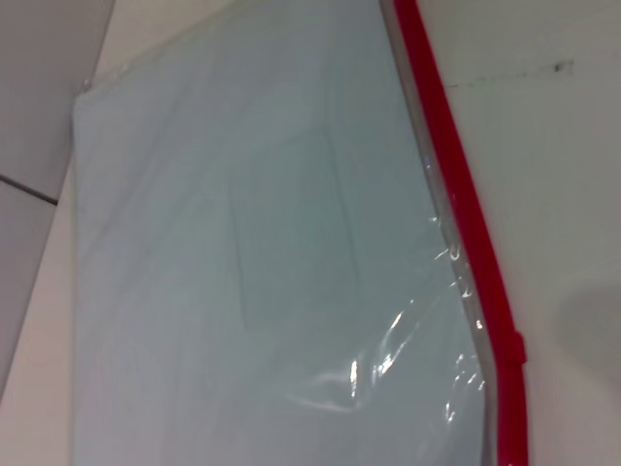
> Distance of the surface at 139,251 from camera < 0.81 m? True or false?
True
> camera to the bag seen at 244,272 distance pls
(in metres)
The camera is 0.304 m from the bag seen at 244,272.
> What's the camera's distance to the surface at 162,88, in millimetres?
Close to 385 mm.
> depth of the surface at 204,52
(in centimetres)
37.6 cm, roughly.
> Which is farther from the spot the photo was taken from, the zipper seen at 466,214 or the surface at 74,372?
That would be the surface at 74,372.
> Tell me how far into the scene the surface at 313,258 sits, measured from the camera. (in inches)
11.2 in from the camera.
